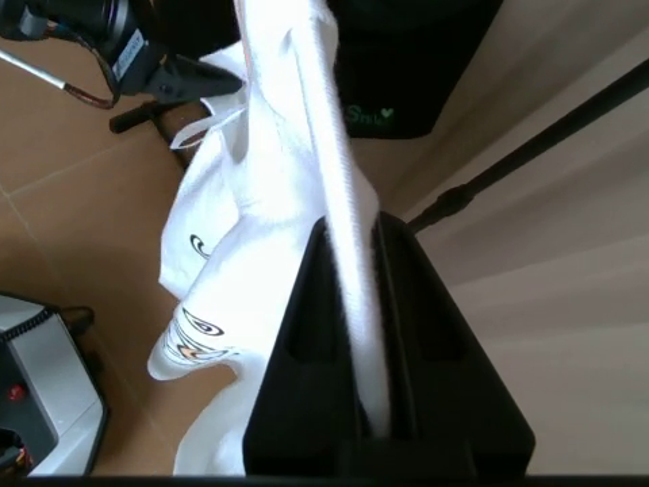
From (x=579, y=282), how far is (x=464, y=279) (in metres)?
0.327

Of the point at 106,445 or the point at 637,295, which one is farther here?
the point at 106,445

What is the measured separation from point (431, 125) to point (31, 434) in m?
0.976

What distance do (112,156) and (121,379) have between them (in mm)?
619

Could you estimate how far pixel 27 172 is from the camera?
1.151 metres

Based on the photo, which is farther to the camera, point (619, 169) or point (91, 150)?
point (91, 150)

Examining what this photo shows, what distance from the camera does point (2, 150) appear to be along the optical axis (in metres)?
1.144

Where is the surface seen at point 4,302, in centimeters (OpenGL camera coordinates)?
(-65.6, -12.1, -88.6)

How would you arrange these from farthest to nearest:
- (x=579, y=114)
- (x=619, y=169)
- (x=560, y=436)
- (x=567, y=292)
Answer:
(x=560, y=436), (x=567, y=292), (x=619, y=169), (x=579, y=114)

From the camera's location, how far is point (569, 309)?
2.773 feet

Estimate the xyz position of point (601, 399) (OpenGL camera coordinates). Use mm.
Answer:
(581, -327, -892)

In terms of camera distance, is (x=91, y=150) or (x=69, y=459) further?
(x=91, y=150)

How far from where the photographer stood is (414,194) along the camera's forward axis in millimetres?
1128

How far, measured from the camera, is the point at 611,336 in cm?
79.3

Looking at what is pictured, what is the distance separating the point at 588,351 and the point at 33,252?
131.5 centimetres

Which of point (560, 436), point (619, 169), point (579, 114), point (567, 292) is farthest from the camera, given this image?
point (560, 436)

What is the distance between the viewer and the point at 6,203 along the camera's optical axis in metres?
1.114

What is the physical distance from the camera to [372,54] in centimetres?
64.3

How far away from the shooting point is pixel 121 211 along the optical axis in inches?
47.62

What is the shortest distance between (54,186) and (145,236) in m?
0.268

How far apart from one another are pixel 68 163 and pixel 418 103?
979 mm

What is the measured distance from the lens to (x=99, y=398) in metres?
0.890

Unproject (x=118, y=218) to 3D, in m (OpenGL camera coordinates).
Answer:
(-0.570, 0.069, -1.203)
